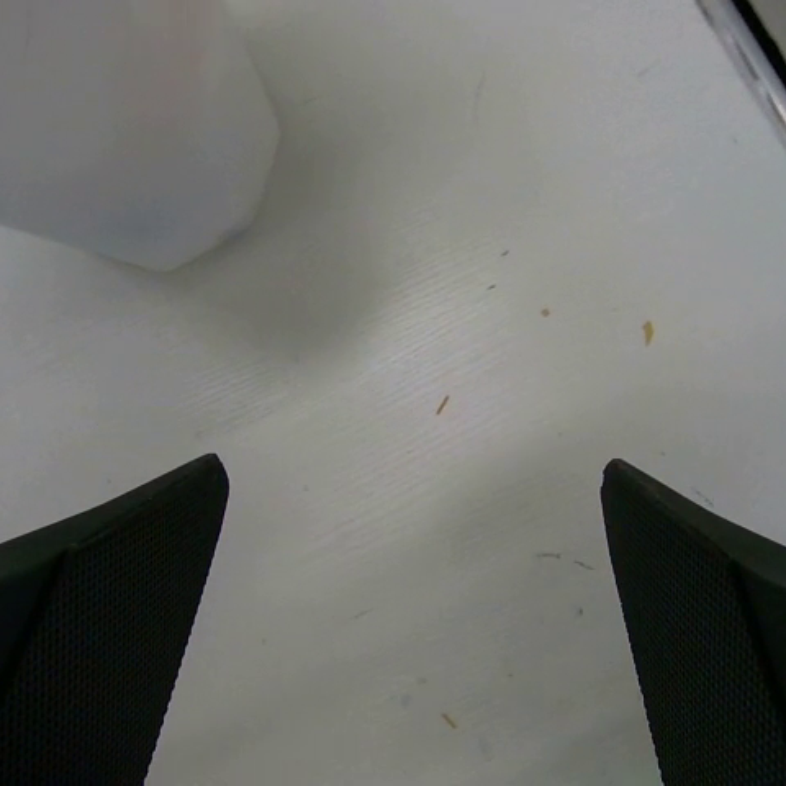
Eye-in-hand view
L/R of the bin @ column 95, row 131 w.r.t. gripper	left
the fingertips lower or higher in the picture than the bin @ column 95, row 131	lower
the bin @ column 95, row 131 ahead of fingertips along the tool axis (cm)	16
